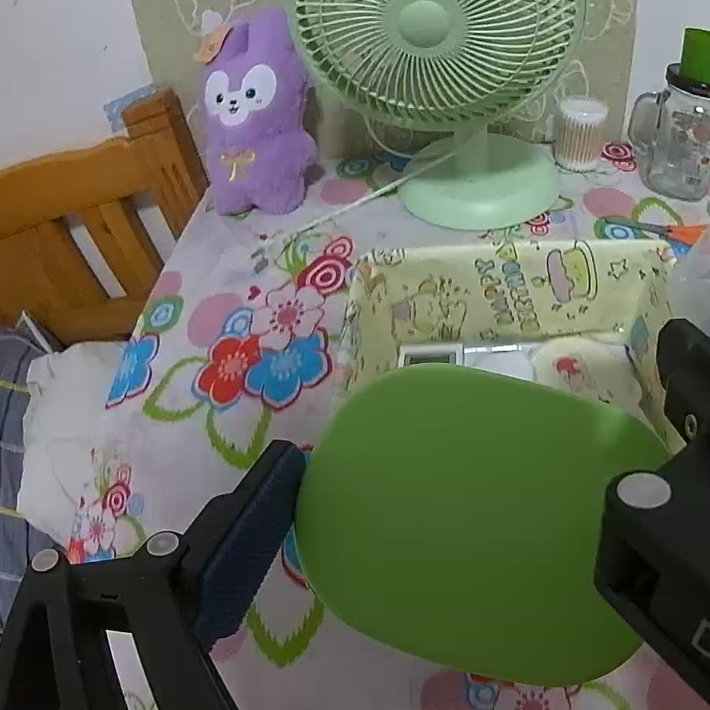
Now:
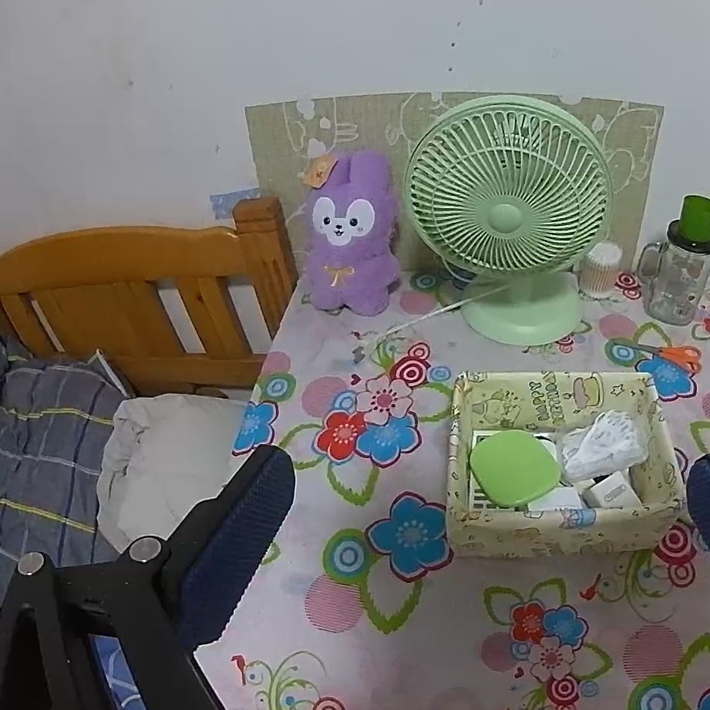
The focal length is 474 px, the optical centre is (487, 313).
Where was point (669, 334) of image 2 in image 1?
[678, 211]
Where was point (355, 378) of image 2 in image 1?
[254, 291]
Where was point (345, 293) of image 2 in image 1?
[247, 186]
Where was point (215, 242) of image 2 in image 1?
[110, 156]
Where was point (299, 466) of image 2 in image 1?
[173, 416]
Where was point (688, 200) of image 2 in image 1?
[690, 34]
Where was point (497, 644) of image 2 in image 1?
[445, 687]
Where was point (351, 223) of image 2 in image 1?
[248, 95]
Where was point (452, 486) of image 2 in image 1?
hidden
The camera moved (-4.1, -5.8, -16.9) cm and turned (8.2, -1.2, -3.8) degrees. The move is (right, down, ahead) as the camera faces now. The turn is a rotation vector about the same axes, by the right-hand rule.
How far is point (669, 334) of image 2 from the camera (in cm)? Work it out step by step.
Match in image 1: (678, 211)
Lens distortion: too large to triangulate
Depth by eye: about 64.3 cm
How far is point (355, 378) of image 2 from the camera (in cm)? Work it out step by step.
Match in image 1: (254, 291)
Lens distortion: too large to triangulate
Depth by eye: about 57.0 cm
